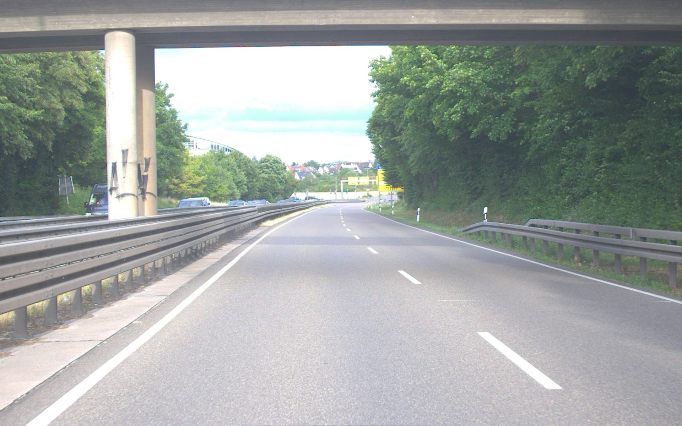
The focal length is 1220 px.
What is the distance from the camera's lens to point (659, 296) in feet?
61.8

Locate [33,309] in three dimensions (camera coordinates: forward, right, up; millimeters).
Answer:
(12703, -3191, -1050)

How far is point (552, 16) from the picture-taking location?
23.1 meters

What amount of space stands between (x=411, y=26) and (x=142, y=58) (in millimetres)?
5334

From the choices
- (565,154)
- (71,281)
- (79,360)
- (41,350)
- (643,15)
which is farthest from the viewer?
(565,154)

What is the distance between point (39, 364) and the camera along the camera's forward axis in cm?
1093

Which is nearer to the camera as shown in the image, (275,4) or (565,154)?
(275,4)

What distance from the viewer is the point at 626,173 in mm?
43076

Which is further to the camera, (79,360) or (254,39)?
(254,39)

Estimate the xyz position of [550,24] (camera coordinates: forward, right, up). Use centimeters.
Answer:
(2342, 407, 352)

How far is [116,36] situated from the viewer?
2401 centimetres

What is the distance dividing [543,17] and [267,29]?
5416mm

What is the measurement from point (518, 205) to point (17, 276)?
178 ft

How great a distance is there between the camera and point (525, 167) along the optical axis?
213 feet

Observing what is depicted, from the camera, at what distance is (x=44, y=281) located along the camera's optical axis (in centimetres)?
1224

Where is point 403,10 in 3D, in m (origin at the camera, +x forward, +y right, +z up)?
(23.21, 1.23, 3.76)

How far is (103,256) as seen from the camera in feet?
49.5

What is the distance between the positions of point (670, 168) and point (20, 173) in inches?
1535

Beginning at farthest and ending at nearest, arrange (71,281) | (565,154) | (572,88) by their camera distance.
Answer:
(565,154)
(572,88)
(71,281)

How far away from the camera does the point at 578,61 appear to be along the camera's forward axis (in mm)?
40295

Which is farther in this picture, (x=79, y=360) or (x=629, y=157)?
(x=629, y=157)

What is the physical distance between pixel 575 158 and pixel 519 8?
92.2 feet

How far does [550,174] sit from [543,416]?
51617 millimetres
